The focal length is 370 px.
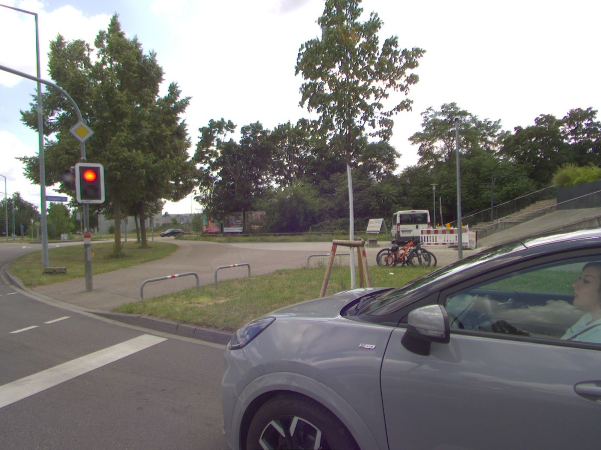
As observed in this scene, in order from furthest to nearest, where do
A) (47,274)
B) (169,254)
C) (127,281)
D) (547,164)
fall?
(547,164)
(169,254)
(47,274)
(127,281)

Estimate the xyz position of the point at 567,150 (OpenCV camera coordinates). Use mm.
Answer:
(27579, -7355, 38612)

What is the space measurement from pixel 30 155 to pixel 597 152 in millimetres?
51329

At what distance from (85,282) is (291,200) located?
34.1m

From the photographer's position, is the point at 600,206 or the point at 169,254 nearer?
the point at 600,206

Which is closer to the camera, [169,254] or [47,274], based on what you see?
[47,274]

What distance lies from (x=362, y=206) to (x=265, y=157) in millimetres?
18092

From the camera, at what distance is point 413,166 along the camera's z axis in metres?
48.6

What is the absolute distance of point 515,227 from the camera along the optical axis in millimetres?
21164

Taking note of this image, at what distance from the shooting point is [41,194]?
1419 centimetres

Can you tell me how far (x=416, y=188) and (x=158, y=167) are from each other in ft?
111

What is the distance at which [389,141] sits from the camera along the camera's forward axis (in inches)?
238

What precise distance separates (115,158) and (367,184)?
1311 inches

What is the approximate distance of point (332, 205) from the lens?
46160mm

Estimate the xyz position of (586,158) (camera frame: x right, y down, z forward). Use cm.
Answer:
(3076, -694, 4026)

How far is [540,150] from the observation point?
126 ft

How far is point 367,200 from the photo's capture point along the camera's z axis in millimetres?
43509

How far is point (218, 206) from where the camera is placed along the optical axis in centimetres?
5126

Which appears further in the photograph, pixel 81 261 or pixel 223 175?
pixel 223 175

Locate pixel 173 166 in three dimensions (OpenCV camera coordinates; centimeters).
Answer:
(-629, -277, 1819)

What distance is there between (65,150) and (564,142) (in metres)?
44.6

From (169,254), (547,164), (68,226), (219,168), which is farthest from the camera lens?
(68,226)

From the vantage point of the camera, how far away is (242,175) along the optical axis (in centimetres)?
5127
